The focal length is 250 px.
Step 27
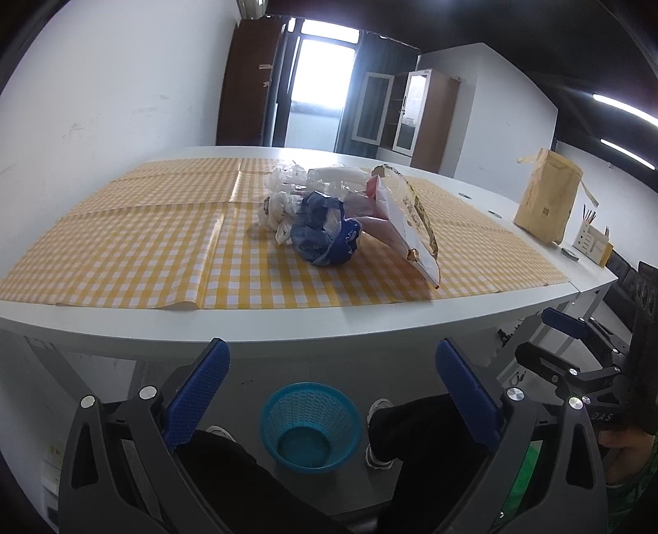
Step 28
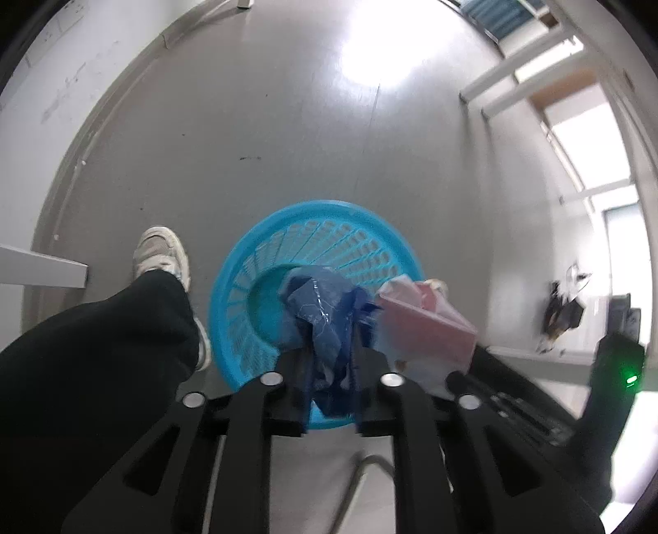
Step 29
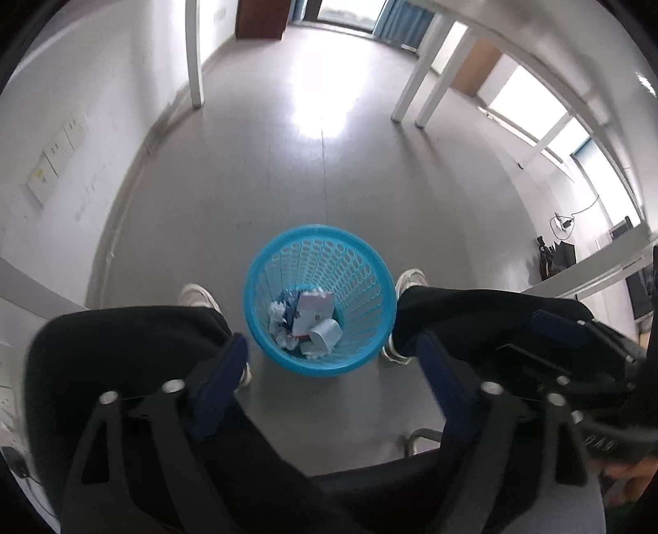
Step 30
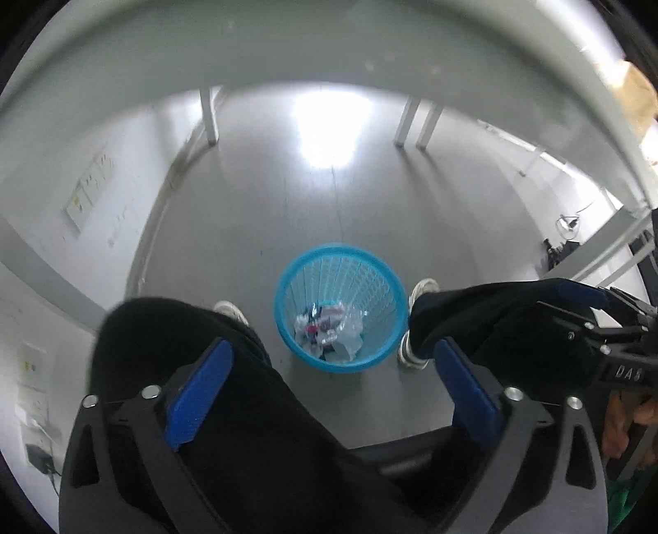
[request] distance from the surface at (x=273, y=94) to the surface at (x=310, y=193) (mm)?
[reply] Roughly 1157 mm
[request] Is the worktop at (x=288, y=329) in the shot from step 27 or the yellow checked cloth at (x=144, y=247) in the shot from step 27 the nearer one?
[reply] The worktop
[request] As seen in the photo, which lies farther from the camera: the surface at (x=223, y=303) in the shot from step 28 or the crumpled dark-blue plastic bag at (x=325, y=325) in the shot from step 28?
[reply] The surface at (x=223, y=303) in the shot from step 28
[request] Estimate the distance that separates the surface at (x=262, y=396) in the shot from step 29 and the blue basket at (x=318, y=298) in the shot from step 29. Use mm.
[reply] Roughly 282 mm
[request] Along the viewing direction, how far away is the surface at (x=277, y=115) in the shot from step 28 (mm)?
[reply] Roughly 528 mm
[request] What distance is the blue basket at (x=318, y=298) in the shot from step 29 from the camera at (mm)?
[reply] Roughly 605 mm
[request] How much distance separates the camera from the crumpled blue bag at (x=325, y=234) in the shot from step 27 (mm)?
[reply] Roughly 285 mm
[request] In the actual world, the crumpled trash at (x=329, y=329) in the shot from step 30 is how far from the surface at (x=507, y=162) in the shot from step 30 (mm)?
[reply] Roughly 1937 mm
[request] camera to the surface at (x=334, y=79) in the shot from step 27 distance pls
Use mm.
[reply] Roughly 3004 mm
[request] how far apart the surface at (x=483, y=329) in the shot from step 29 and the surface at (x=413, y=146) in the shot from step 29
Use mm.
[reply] Roughly 1038 mm
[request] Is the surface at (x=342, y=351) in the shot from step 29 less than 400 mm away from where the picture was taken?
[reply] No
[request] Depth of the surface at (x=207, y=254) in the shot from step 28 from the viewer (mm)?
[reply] Roughly 456 mm
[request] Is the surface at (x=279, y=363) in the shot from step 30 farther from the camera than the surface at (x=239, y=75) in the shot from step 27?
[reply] No
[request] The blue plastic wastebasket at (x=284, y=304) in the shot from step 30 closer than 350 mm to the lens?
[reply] No
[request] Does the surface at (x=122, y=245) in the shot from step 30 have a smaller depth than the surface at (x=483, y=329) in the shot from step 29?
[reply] No
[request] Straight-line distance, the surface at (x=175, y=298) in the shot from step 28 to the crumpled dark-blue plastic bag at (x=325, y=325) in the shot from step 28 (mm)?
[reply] Roughly 280 mm
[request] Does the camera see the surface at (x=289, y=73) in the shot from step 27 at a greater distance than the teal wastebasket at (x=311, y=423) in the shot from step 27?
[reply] Yes
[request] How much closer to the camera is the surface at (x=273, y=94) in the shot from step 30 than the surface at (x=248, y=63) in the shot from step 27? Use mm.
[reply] 232 mm
